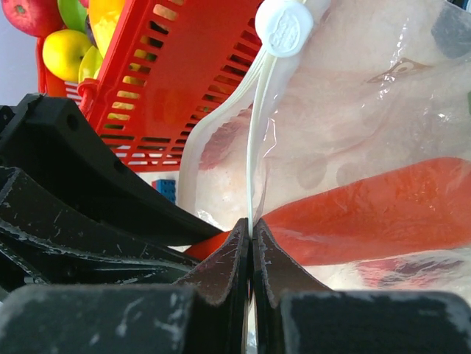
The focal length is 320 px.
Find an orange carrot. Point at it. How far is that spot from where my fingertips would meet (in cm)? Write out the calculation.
Where the fingertips would meet: pixel (252, 223), depth ≈ 14.9 cm
Orange carrot: pixel (422, 208), depth ≈ 14.8 cm
Ahead = object depth - fingertip depth = 14.8 - 14.9 = -0.1 cm
Right of the fingertips ≈ 7.9 cm
Down from the fingertips ≈ -0.7 cm
Total distance = √(ahead² + right² + down²) = √((-0.1)² + 7.9² + (-0.7)²) = 7.9 cm
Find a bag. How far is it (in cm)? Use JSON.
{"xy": [404, 153], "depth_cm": 17.9}
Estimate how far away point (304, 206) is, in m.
0.158
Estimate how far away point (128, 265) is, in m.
0.152
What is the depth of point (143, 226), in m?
0.185
